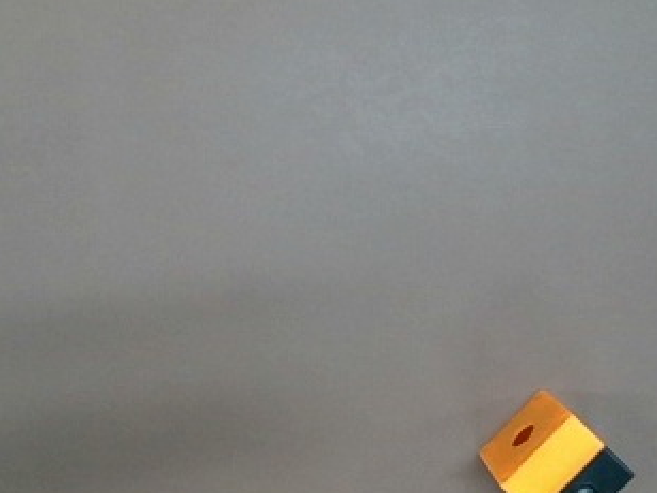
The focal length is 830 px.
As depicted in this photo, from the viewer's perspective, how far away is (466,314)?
633 millimetres

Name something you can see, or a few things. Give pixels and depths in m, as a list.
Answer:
- orange block (536,447): 0.575 m

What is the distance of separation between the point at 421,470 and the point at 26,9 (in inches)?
17.98

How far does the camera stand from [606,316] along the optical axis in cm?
63.7

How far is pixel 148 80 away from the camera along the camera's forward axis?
24.02 inches

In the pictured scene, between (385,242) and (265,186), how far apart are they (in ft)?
0.324

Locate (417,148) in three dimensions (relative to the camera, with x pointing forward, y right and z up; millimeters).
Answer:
(621, 65, 72)

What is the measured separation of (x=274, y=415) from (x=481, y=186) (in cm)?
23.5

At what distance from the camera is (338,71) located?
614 mm

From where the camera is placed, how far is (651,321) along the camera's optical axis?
638mm

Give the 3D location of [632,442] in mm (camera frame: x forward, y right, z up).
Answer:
(647, 239, -155)

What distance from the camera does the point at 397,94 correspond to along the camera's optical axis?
0.617 meters

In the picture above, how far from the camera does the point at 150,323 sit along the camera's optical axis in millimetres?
626

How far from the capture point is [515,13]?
615 mm

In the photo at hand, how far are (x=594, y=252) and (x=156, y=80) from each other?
0.353m
